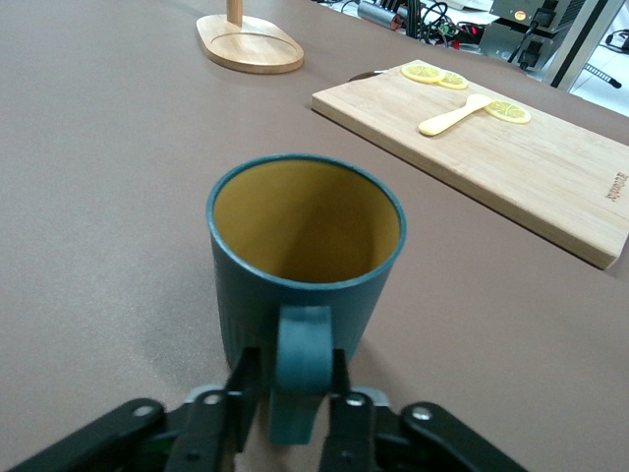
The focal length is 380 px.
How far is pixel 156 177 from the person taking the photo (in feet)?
1.024

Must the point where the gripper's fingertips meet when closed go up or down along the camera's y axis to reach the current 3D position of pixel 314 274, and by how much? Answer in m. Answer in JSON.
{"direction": "up", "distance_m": 0.040}

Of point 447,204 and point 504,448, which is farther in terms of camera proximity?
point 447,204

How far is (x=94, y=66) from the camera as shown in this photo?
1.458ft

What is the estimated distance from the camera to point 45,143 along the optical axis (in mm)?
325

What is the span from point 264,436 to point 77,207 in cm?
21.1

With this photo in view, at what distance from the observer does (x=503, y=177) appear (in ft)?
1.163

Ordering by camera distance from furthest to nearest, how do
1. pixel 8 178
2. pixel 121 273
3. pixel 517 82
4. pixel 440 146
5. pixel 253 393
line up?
pixel 517 82
pixel 440 146
pixel 8 178
pixel 121 273
pixel 253 393

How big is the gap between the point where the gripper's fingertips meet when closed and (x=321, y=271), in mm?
84

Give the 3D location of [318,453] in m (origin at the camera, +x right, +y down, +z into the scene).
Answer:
(0.001, 0.101, 0.180)

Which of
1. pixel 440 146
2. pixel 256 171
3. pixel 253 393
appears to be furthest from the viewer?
pixel 440 146

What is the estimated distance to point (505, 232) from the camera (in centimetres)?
32.1

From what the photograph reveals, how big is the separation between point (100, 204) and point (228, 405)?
225 millimetres

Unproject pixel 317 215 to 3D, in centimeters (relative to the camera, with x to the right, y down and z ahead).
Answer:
(0.0, -1.3, 21.0)

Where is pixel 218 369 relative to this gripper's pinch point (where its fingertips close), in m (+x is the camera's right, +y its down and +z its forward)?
(-0.042, 0.007, 0.038)

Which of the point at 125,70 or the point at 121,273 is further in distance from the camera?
the point at 125,70

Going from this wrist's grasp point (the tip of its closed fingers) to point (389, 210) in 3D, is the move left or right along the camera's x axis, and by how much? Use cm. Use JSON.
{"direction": "right", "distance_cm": 4.3}

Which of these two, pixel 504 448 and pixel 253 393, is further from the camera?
pixel 504 448

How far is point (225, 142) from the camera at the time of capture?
36.3 centimetres

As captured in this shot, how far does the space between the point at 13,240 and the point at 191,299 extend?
0.127 metres

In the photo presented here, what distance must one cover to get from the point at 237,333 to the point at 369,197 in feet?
0.286

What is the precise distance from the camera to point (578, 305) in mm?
272

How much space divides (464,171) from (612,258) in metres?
0.135

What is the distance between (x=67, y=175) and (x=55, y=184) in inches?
0.51

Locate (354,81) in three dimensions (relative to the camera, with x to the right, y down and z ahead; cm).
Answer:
(4.6, -19.8, 47.3)

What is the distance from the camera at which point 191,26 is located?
590 millimetres

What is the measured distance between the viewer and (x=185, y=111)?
39.6 cm
